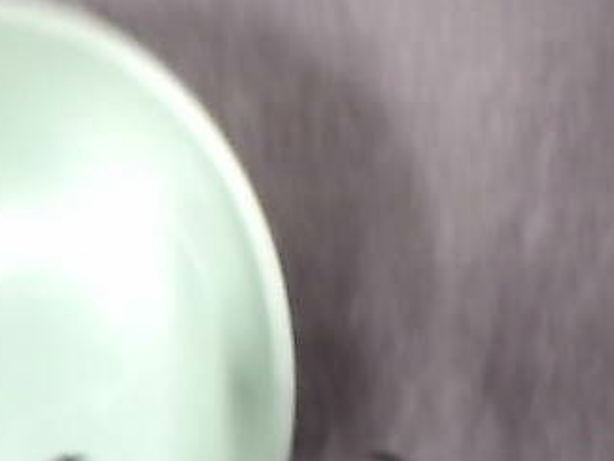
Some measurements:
Input: Between pixel (17, 193) and pixel (48, 274), how far is it? In inches, please. Answer in JSON.
Output: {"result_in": 0.8}
Input: Give me the direct distance from pixel (480, 405) to pixel (289, 286). In inches, please. Answer in JSON.
Output: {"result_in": 1.8}
Input: In the actual world, pixel (331, 221) is how far from pixel (516, 70)? In inches, please. Answer in JSON.
Output: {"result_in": 1.9}
